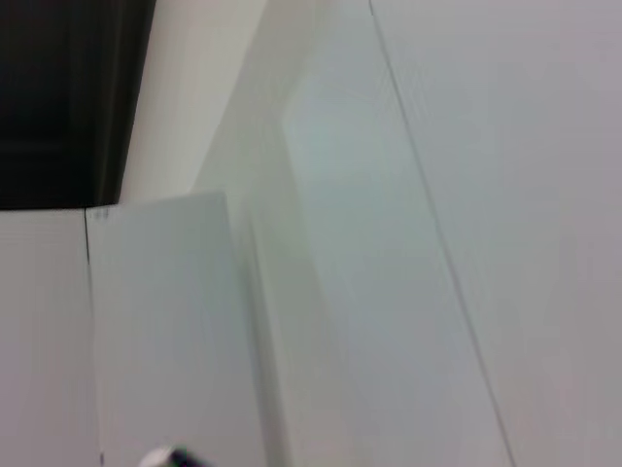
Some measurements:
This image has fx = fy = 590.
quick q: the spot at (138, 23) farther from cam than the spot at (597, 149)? yes
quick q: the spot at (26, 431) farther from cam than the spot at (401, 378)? yes
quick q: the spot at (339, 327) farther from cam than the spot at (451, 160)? yes
